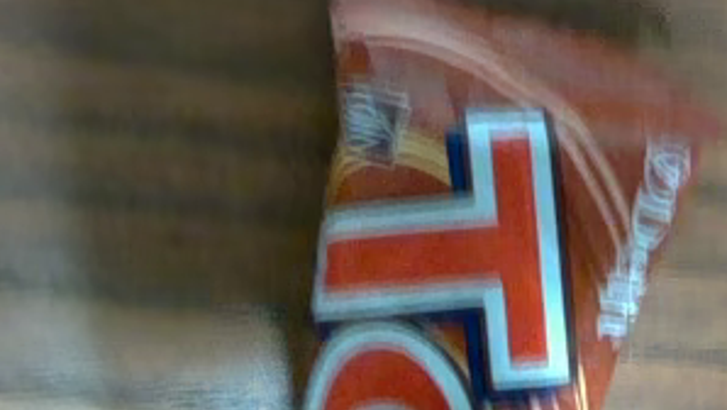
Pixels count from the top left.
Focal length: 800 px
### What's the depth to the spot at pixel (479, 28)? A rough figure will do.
4 inches.

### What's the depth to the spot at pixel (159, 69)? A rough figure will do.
4 inches.

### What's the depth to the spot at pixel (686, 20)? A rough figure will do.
4 inches.

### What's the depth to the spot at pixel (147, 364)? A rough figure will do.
5 inches.

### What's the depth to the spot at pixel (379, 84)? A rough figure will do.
4 inches.

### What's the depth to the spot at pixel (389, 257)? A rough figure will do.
4 inches.

